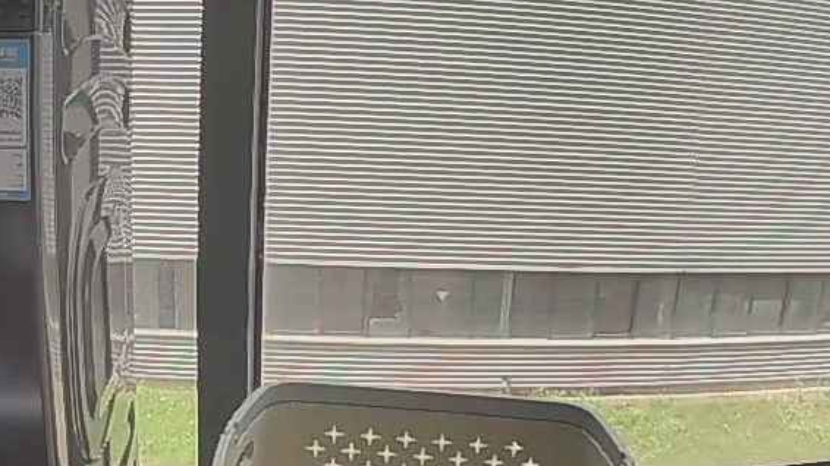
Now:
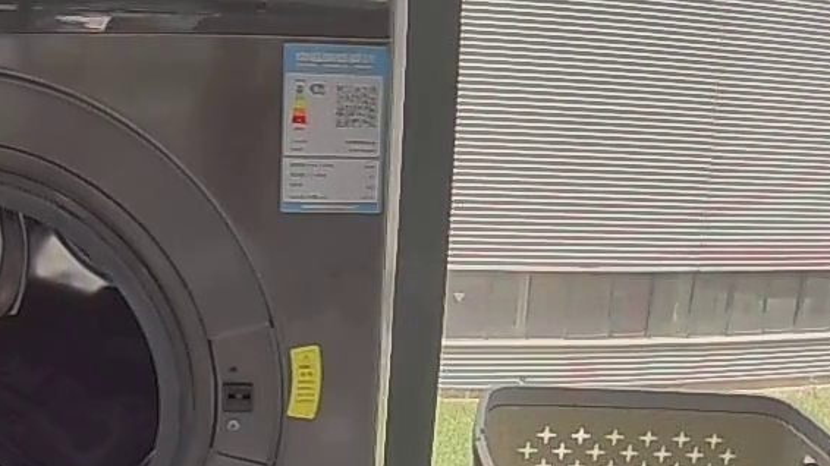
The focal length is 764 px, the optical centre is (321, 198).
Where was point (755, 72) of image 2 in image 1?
[608, 64]
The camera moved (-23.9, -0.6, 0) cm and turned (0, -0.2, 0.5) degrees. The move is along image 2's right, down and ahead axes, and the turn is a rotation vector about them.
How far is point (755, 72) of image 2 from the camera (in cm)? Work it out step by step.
Match in image 1: (608, 64)
Lens distortion: too large to triangulate
Depth ~ 104.7 cm
